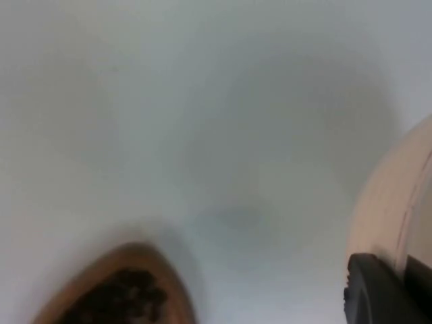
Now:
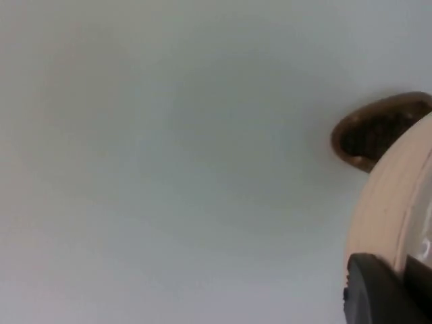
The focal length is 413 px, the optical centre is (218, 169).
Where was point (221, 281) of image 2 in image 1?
out of view
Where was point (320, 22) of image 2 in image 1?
out of view
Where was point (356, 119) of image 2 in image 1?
out of view
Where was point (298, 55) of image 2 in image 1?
out of view
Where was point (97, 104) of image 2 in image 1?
out of view
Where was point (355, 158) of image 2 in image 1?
out of view
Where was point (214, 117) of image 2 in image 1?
out of view
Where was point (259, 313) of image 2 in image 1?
out of view
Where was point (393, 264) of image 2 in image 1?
on the gripper
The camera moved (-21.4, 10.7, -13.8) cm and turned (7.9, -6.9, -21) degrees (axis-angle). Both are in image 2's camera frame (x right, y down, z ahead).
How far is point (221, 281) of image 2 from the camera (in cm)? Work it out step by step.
Same point in image 1: out of view, so can't triangulate
Estimated depth: about 32.8 cm
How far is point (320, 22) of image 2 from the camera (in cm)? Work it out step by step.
Same point in image 1: out of view, so can't triangulate
Estimated depth: about 35.7 cm
